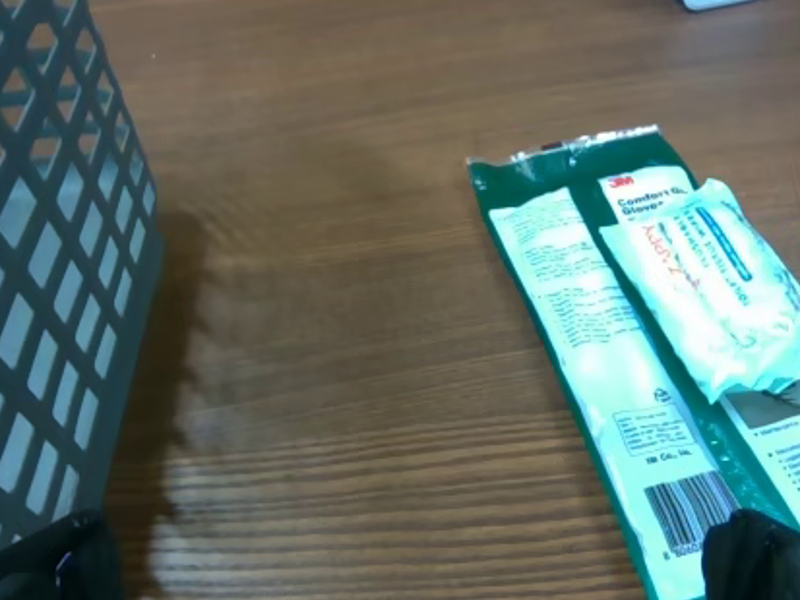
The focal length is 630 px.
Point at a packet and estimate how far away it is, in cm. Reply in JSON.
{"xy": [754, 337], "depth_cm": 29.3}
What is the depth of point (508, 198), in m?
0.398
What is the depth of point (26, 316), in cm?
22.6
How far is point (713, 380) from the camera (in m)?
0.292
